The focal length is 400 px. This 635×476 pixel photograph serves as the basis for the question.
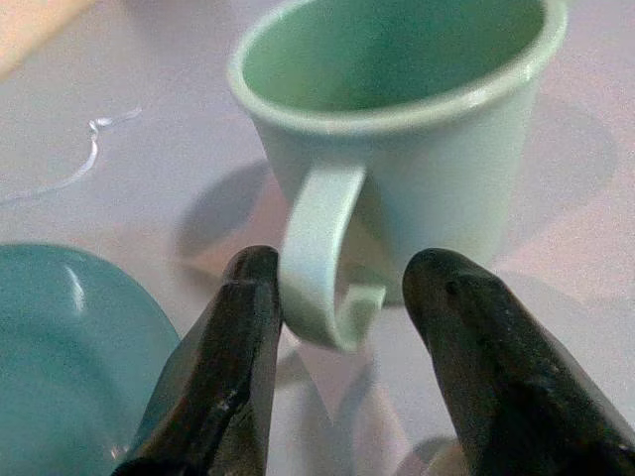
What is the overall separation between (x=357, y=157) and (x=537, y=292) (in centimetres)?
8.5

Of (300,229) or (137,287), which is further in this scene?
(137,287)

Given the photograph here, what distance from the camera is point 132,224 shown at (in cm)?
20.3

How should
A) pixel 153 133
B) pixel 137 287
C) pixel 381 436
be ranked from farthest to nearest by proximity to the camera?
pixel 153 133, pixel 137 287, pixel 381 436

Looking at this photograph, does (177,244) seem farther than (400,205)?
Yes

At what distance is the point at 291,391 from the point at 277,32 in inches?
4.59

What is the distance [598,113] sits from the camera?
0.176 meters

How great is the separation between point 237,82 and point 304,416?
101 millimetres

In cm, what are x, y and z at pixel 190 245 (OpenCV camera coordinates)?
(-5.8, 0.6, 18.5)

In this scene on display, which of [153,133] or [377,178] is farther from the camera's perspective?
[153,133]

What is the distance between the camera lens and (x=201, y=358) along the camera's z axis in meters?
0.061

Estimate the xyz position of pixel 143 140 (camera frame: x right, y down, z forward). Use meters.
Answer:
(-0.107, -0.057, 0.245)

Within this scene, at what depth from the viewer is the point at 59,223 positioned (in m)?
0.217

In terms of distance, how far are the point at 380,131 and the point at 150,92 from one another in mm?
249

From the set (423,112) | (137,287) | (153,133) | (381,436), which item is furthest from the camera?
(153,133)

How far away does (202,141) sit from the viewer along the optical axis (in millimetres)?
231

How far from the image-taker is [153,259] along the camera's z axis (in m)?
0.186

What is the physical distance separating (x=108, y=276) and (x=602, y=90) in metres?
0.228

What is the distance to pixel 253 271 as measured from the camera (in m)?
0.085

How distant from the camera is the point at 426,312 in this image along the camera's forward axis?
0.291 feet

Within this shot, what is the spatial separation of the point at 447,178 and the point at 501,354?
4.9cm

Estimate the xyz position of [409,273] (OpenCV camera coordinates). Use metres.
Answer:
(0.022, 0.010, 0.096)

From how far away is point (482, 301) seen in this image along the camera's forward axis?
0.228 ft
